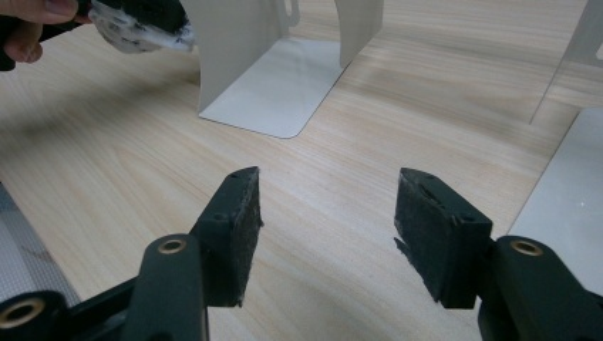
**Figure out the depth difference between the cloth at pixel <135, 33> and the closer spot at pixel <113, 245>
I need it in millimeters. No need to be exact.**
62

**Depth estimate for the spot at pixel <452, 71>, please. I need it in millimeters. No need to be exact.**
240

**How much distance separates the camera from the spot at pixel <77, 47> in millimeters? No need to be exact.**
376

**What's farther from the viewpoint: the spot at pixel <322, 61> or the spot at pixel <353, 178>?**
spot at pixel <322, 61>

